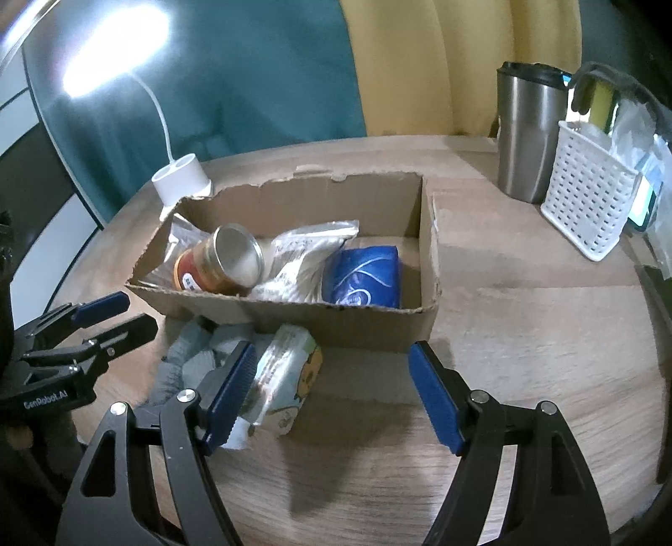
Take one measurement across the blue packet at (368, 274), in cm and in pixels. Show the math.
Real size ≈ 5.6 cm
Endpoints: (324, 272), (400, 277)
Apparent size = √((400 − 324)² + (277 − 272)²) = 76 px
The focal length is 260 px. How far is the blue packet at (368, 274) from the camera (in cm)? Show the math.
Depth = focal length × real size ÷ apparent size = 260 × 5.6 ÷ 76 = 19.2 cm
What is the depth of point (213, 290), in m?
0.185
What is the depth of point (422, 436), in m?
0.132
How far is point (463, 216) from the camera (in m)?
0.246
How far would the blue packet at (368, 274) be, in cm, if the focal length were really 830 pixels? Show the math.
Depth = focal length × real size ÷ apparent size = 830 × 5.6 ÷ 76 = 61.2 cm
